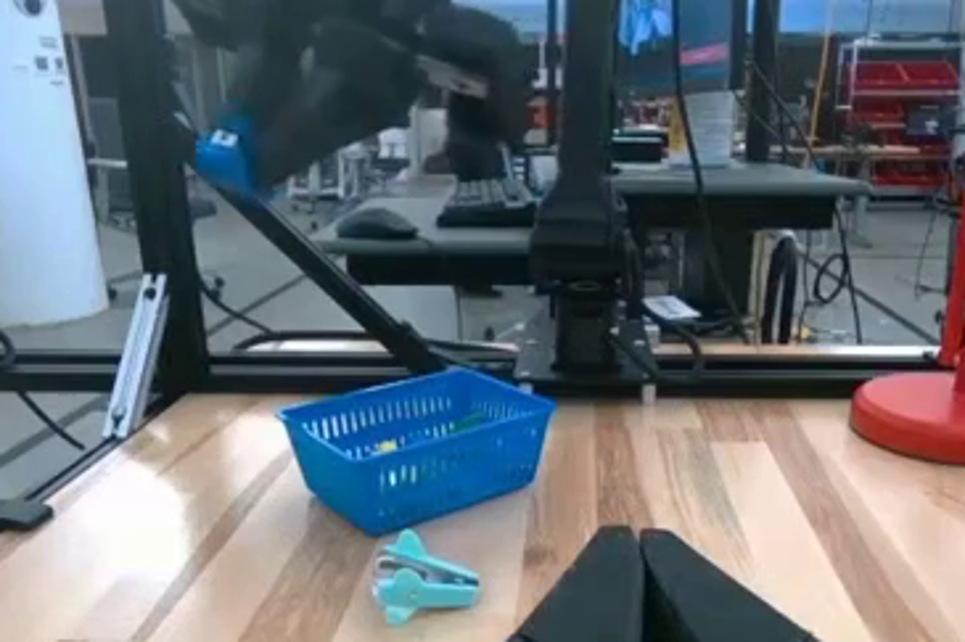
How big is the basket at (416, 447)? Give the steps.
Actual size ≈ 15.7 cm
Edge pixels: (304, 479), (548, 418)
Apparent size = √((548 - 304)² + (479 - 418)²) = 252 px
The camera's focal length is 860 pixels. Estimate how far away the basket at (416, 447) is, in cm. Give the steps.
Distance from the camera = focal length · actual size / apparent size = 860 · 15.7 / 252 = 53.6 cm
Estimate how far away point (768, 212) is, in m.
1.187
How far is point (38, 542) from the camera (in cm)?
50.5
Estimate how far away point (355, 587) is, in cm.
46.2
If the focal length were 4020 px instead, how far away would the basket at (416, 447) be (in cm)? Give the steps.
Distance from the camera = focal length · actual size / apparent size = 4020 · 15.7 / 252 = 250.5 cm
